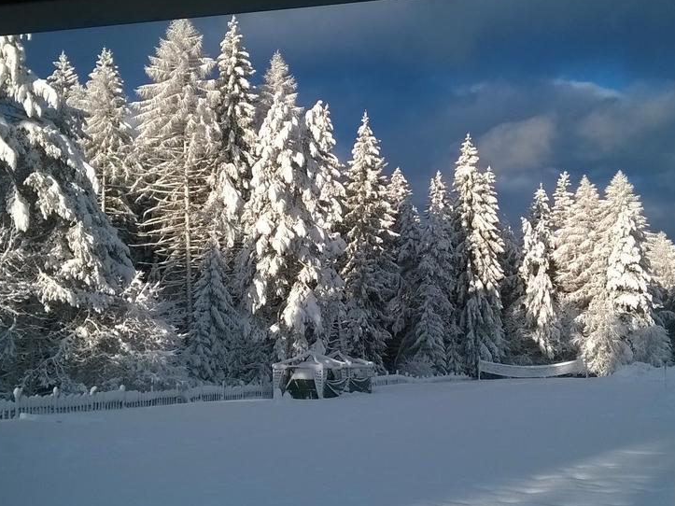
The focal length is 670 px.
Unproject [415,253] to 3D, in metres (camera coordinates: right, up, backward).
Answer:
(4.36, -0.03, -37.34)

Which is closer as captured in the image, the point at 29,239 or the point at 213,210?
the point at 29,239

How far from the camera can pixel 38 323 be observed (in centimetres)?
1956

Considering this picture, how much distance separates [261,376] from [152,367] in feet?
22.9

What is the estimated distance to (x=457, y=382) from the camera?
3287cm

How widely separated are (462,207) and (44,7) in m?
37.6

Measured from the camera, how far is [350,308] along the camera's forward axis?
33074 mm

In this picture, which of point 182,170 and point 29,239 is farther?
point 182,170

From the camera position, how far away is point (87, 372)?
64.7 ft

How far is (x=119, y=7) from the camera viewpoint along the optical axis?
91.0 inches

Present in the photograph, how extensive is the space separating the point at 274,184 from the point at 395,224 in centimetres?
1484

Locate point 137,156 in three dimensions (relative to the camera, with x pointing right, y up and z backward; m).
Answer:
(-8.74, 4.23, -29.91)

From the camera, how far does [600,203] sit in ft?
140

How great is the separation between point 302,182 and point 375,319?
1096 centimetres

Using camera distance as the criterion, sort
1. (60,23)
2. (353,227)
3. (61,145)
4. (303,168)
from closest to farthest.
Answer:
(60,23), (61,145), (303,168), (353,227)

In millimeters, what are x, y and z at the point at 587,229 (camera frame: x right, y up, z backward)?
(16389, 1559, -43664)

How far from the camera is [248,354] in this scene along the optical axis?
2763cm

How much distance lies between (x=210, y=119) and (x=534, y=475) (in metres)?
23.3

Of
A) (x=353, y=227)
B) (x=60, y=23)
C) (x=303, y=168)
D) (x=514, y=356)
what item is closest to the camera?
(x=60, y=23)

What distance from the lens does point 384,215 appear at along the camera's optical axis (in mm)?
36074

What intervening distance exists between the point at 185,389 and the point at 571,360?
28155 mm

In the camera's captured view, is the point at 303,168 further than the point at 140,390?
Yes

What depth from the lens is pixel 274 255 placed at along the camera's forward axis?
2619 cm
